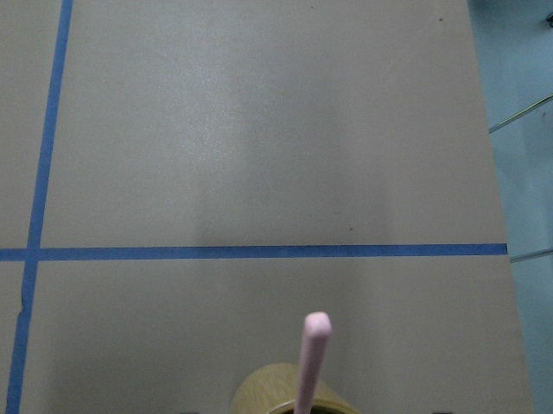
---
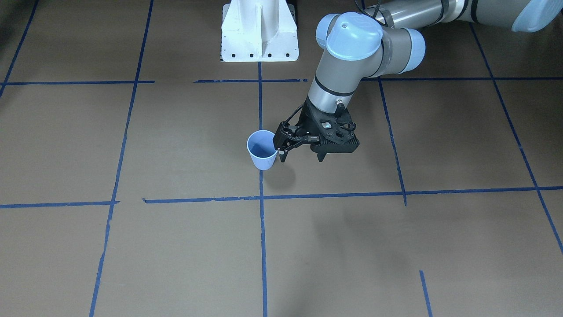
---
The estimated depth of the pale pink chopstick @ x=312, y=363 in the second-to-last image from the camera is 13.4cm.
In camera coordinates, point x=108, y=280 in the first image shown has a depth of 31.9cm.
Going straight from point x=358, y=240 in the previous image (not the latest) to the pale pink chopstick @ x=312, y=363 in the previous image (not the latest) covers 22.0cm.
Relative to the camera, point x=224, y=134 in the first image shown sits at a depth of 35.8cm.
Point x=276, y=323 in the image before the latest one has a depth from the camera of 32.2cm.
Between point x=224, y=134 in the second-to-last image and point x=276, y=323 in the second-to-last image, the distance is 17.0cm.
